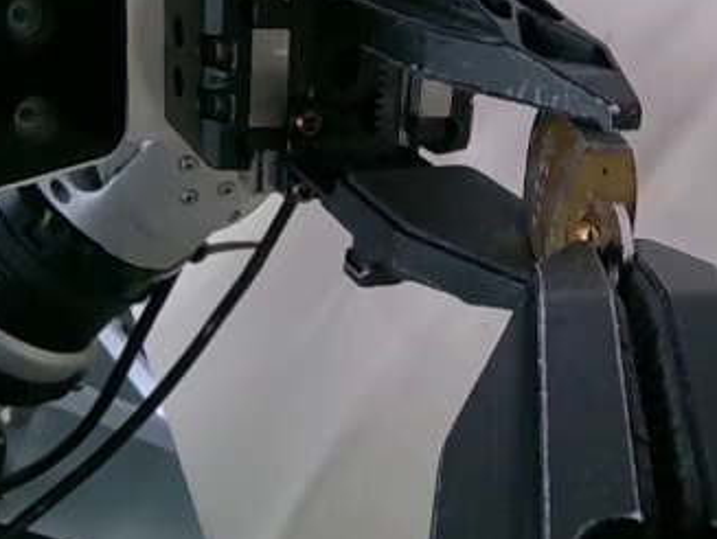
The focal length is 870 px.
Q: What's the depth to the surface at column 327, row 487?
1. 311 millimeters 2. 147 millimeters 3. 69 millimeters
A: 1
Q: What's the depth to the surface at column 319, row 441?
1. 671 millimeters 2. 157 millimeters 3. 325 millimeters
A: 3
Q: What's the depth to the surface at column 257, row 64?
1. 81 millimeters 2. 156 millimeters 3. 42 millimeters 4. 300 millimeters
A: 2
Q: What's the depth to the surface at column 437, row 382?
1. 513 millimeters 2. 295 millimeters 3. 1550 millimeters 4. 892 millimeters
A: 2
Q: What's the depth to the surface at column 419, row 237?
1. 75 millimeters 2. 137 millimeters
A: 2
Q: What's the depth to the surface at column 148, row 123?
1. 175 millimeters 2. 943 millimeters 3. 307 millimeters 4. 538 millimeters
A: 1
